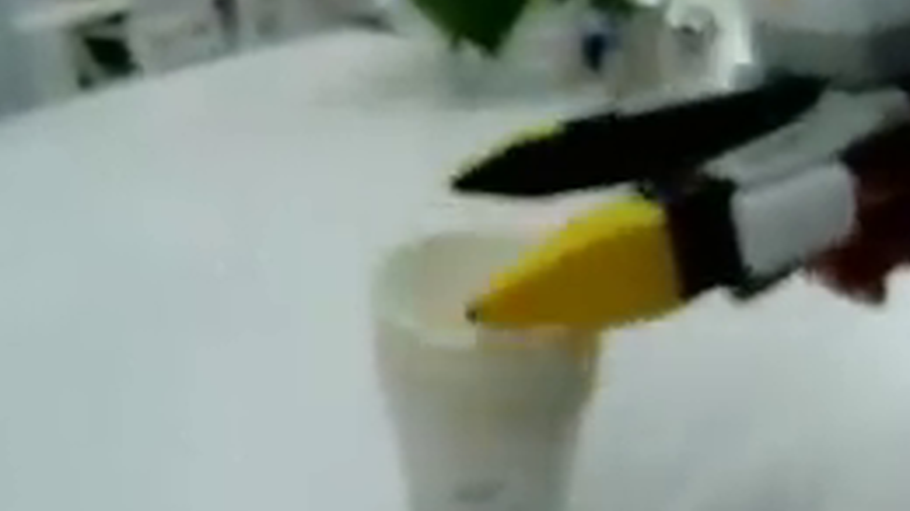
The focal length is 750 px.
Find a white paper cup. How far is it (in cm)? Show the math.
Pixel: (484, 404)
Edges: (386, 393), (589, 393)
Apparent span = 589 − 386 = 203 px
Real span ≈ 6.2 cm
Depth = focal length × real span ÷ apparent span = 750 × 6.2 ÷ 203 = 22.9 cm
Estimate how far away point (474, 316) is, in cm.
18.9
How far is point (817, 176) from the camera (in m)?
0.167
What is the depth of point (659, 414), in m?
0.330
